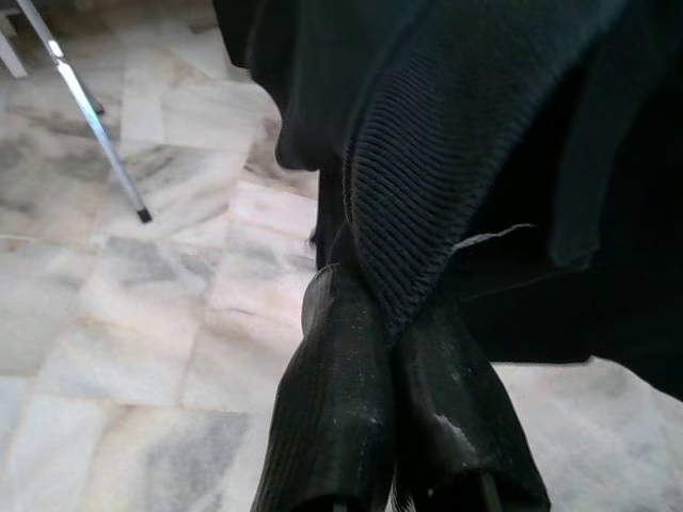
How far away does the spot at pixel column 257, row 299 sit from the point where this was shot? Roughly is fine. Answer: around 899 millimeters
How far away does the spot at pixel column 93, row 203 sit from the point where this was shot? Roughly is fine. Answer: around 1009 millimeters
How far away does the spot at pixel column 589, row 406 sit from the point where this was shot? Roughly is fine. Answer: around 830 millimeters
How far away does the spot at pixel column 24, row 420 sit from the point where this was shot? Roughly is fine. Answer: around 749 millimeters
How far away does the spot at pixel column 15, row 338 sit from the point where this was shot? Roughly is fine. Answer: around 823 millimeters
